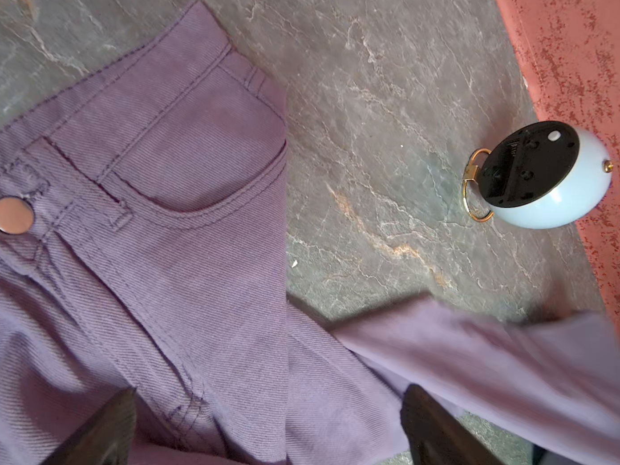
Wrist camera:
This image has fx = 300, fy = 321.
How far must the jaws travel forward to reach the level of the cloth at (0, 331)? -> The cloth at (0, 331): 5.7 centimeters.
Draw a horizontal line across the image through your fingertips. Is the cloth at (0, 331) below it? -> No.
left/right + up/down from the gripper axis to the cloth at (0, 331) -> You'd move 13.7 centimeters to the left and 2.4 centimeters down.
